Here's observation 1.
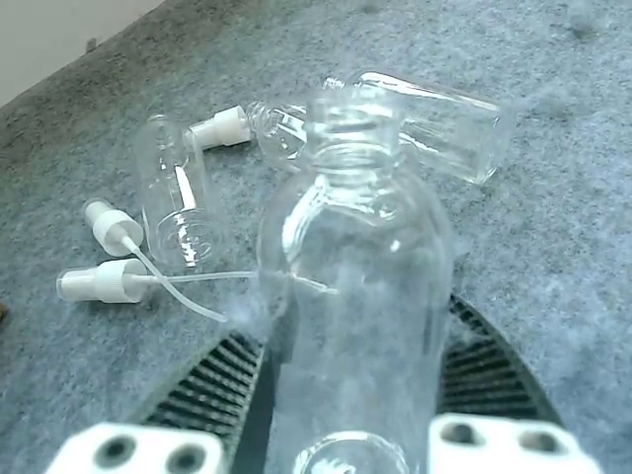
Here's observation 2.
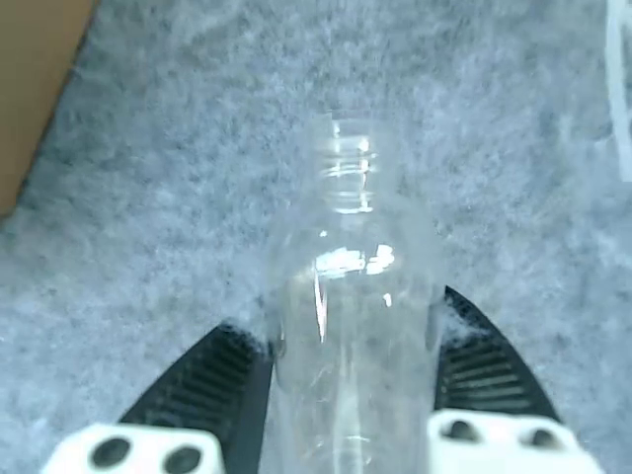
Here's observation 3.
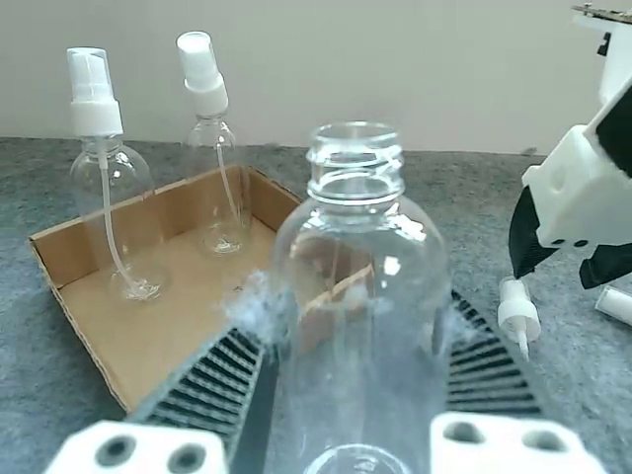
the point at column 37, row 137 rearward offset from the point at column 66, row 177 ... 6.1 centimetres
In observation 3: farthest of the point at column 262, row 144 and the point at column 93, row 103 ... the point at column 262, row 144
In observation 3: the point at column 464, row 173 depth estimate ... 43.0 centimetres
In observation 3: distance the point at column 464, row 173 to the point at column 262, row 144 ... 20.5 centimetres
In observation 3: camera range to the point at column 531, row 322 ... 25.7 centimetres
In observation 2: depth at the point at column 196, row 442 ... 7.5 centimetres
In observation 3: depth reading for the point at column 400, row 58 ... 41.2 centimetres
